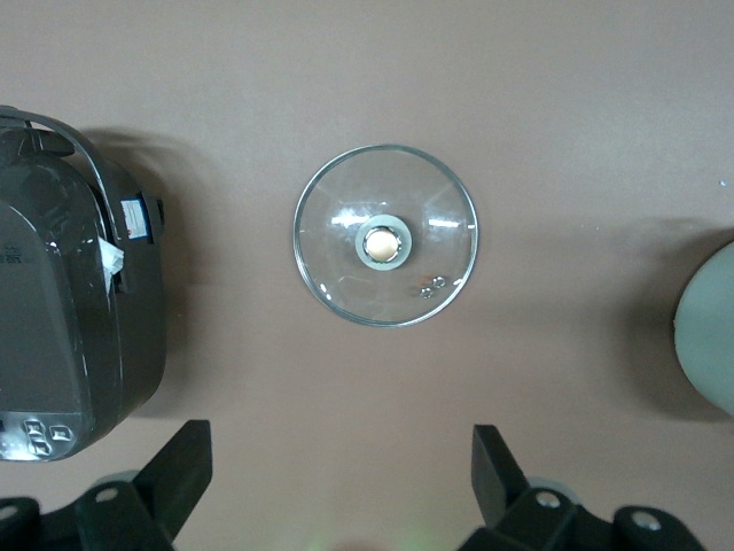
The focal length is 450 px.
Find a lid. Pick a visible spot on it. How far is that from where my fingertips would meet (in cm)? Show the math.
Where the fingertips would meet: pixel (342, 448), depth ≈ 16.4 cm
Lid: pixel (385, 230), depth ≈ 53.0 cm
Ahead = object depth - fingertip depth = 53.0 - 16.4 = 36.6 cm
Right of the fingertips ≈ 2.8 cm
Down from the fingertips ≈ -12.2 cm
Straight-line distance = √(ahead² + right² + down²) = √(36.6² + 2.8² + (-12.2)²) = 38.7 cm
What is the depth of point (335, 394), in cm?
64.0
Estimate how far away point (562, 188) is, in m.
0.55
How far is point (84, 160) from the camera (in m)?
0.49
